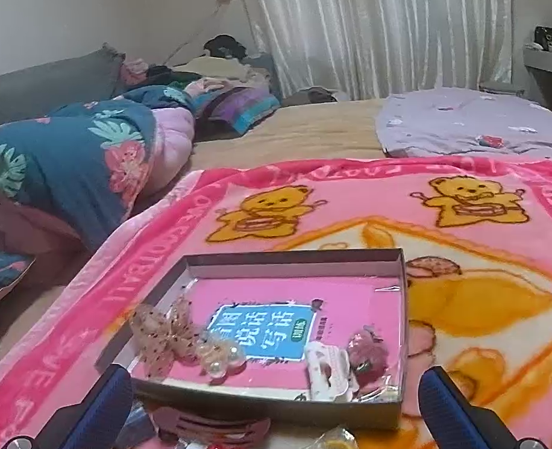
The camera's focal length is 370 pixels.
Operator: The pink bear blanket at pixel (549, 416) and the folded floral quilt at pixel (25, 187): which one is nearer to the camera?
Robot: Pretty sure it's the pink bear blanket.
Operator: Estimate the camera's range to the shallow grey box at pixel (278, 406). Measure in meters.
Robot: Somewhere near 0.265 m.
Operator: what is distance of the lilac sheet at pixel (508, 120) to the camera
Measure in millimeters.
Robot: Somewhere near 1030 mm.
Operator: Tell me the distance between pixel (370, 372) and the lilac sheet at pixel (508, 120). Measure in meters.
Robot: Around 1.119 m.
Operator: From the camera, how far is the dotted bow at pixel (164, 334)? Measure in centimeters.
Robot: I'd say 38.0 cm.
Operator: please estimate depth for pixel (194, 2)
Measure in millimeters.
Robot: It's about 2551 mm away.
